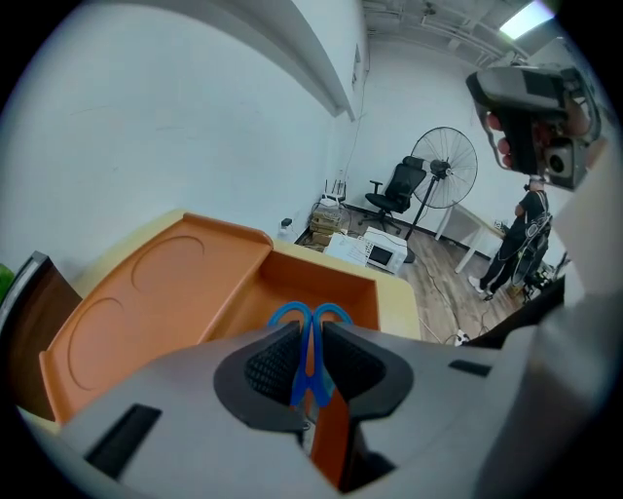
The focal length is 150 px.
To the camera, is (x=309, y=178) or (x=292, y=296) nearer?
(x=292, y=296)

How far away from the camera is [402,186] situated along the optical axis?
190.8 centimetres

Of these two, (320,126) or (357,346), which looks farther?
(320,126)

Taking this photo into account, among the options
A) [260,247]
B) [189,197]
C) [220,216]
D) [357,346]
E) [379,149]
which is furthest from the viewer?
[379,149]

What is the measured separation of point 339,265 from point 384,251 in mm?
1256

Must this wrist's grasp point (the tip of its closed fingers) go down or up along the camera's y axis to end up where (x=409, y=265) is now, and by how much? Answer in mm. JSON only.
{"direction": "down", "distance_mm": 132}

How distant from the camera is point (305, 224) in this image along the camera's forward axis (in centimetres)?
158.2

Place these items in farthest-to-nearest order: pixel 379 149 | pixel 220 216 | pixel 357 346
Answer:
pixel 379 149 → pixel 220 216 → pixel 357 346

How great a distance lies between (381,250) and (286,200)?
976 mm

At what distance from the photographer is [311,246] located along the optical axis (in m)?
1.577

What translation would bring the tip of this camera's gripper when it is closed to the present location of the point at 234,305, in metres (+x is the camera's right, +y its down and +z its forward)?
(-0.090, 0.005, 0.028)

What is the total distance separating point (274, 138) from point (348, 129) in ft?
6.386

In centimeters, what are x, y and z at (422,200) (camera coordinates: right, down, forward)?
(117.0, -52.4, 129.8)

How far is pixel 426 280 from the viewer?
136.8 centimetres

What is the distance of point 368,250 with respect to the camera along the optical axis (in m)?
1.197

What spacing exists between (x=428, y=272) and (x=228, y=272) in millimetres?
2004

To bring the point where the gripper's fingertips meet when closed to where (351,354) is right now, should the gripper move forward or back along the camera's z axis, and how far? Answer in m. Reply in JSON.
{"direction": "back", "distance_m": 0.038}

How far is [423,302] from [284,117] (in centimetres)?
175.8

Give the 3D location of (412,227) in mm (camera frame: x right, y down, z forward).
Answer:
(1214, -270, 1577)

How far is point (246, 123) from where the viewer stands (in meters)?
0.447

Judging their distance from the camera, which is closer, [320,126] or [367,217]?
[320,126]

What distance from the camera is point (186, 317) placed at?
84mm

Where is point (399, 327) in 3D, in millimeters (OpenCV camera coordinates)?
(119, 107, 170)

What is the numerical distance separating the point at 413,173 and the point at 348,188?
1076 millimetres

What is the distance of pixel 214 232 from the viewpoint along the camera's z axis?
0.519 ft

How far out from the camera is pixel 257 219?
2.511 feet

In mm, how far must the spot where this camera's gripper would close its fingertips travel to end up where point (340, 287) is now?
69
